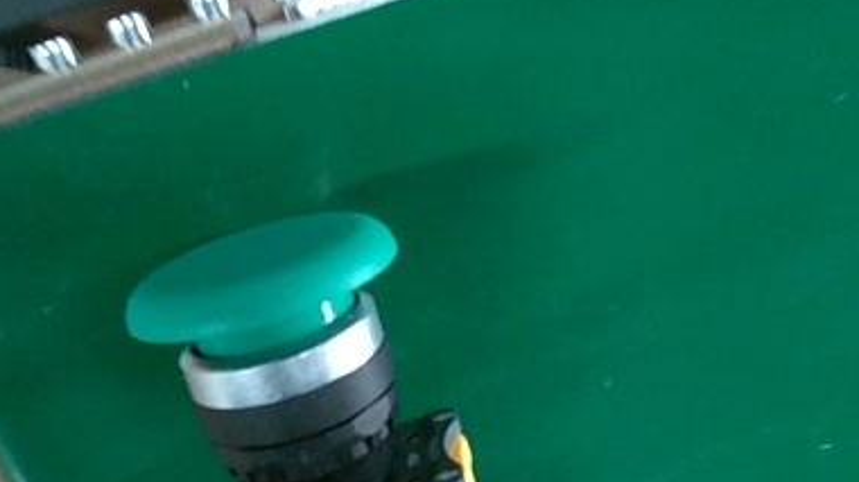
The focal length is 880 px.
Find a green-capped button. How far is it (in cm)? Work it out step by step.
Position in the image: (263, 288)
Edges: (127, 325), (392, 258)
Apparent size = sqrt((392 - 127)**2 + (325 - 258)**2) = 273 px
Actual size ~ 3.8 cm
Distance from the camera = focal length * actual size / apparent size = 880 * 3.8 / 273 = 12.2 cm
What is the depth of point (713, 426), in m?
0.190
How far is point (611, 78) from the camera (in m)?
0.162
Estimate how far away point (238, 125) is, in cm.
15.3
